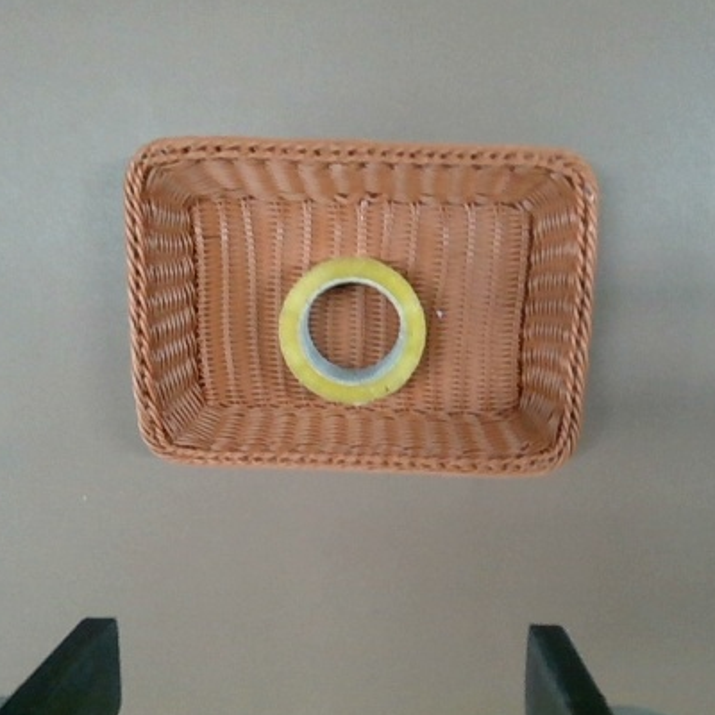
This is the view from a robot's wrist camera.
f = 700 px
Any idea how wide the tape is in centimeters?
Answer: 11.5cm
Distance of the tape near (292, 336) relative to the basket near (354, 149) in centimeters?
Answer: 14.7cm
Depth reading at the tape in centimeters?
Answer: 54.1cm
